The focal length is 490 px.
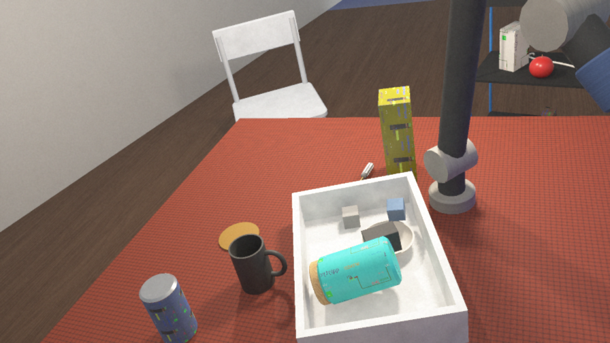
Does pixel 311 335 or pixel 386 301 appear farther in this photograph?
pixel 386 301

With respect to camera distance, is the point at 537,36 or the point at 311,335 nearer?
the point at 537,36

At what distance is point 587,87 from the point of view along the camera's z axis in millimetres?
621

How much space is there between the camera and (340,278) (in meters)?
0.830

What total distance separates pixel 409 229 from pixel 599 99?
0.445m

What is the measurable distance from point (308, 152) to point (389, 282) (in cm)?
59.3

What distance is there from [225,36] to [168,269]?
5.444ft

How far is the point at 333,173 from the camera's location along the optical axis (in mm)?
1240

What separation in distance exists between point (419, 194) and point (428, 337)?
304 millimetres

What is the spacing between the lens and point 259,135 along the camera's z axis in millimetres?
1485

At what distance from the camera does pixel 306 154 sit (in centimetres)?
134.4

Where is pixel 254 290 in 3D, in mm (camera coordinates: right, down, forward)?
(-97, 227, 942)

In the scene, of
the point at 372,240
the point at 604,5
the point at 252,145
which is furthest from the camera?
the point at 252,145

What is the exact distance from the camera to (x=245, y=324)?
89.2cm

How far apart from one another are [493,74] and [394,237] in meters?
1.339

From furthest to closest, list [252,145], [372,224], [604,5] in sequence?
[252,145]
[372,224]
[604,5]

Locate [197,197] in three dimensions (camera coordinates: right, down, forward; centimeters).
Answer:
(-27.8, 6.6, 127.4)

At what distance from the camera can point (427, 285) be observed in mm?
880

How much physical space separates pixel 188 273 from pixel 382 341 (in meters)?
0.455

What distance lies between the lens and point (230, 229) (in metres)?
1.128

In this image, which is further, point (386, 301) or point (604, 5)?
point (386, 301)

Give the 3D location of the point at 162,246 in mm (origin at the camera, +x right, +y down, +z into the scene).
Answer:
(-326, 171, 1132)

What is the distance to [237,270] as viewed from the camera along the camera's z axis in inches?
36.45
